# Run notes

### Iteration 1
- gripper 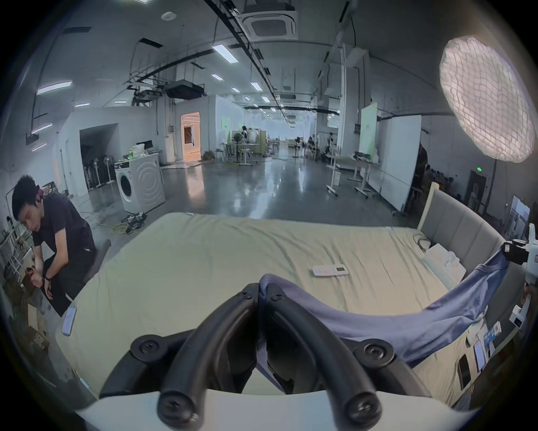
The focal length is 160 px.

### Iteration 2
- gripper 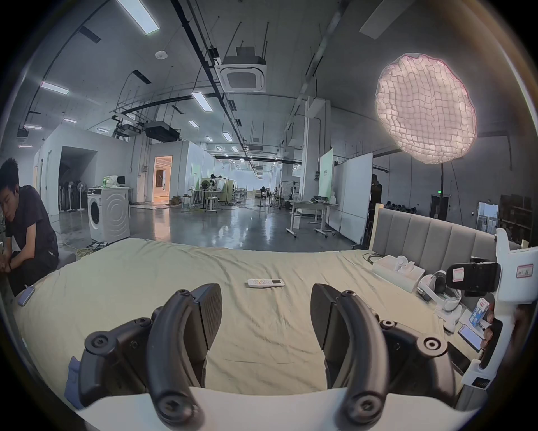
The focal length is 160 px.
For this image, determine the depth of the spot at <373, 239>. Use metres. 1.12 m.
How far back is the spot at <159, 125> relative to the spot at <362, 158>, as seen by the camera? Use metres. 1.91 m.
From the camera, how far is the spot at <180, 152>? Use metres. 6.14 m.
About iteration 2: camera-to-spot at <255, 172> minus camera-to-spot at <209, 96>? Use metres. 3.38 m.
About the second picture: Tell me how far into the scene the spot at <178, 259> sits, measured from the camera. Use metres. 0.77 m.
